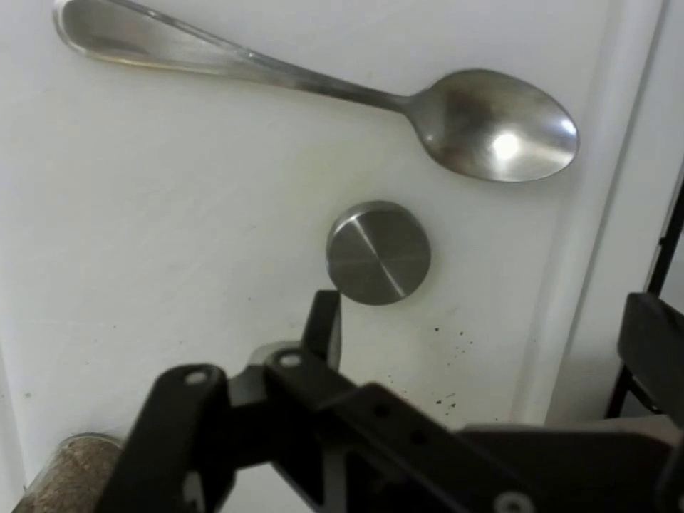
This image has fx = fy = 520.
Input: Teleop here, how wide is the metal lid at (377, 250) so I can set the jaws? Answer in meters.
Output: about 0.044 m
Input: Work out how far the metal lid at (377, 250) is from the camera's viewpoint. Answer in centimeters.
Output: about 21.8 cm
